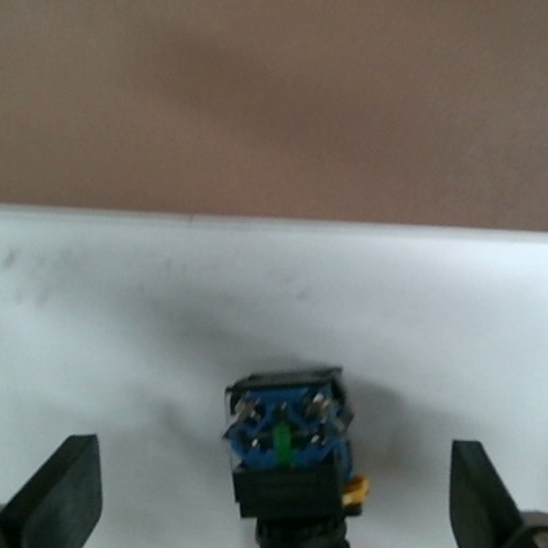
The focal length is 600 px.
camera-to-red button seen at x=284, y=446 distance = 20.6 cm
